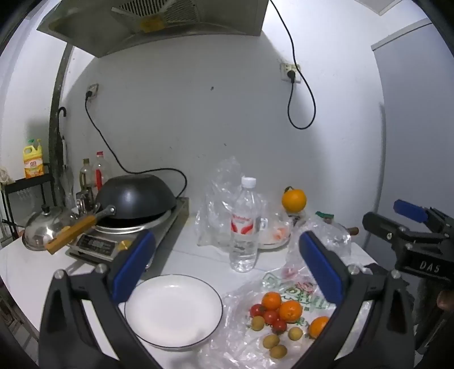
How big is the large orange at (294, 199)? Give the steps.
Physical size ~ 9.2 cm
Edge pixels: (294, 188), (294, 213)
Size in pixels = 213 - 188 = 25 px
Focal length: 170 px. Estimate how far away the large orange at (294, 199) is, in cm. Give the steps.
Depth = focal length * physical size / size in pixels = 170 * 9.2 / 25 = 62.6 cm
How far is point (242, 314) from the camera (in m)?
0.248
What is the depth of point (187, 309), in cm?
25.7
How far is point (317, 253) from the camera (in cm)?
8.3
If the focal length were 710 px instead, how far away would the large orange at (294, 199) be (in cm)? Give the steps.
Depth = focal length * physical size / size in pixels = 710 * 9.2 / 25 = 261.3 cm
